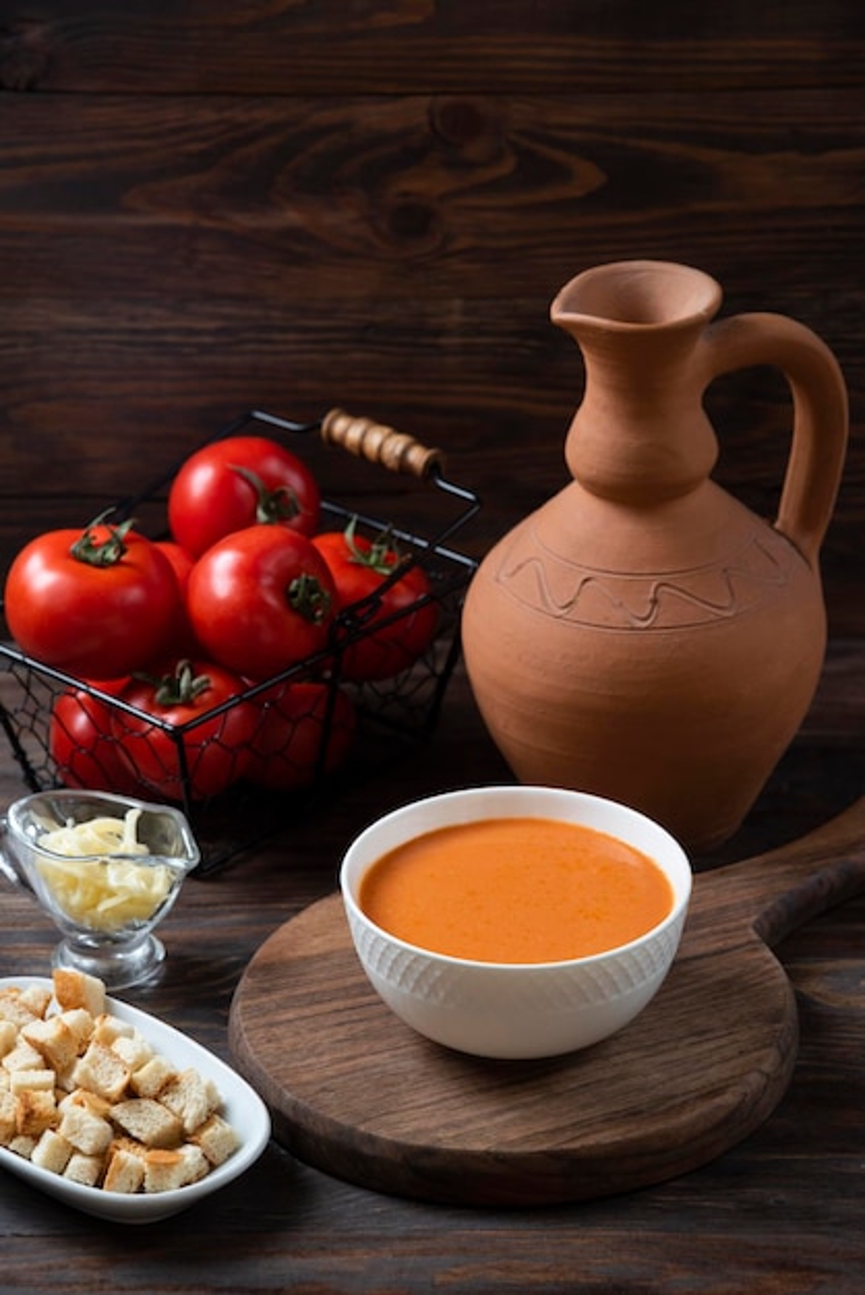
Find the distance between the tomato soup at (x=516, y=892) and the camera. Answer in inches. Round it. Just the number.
44
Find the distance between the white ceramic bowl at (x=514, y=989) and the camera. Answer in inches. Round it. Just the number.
41
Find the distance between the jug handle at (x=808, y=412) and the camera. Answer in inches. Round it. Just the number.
49
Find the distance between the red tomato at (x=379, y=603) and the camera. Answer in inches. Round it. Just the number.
50
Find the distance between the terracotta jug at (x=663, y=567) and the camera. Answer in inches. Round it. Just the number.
47
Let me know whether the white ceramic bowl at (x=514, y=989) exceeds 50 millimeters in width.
Yes
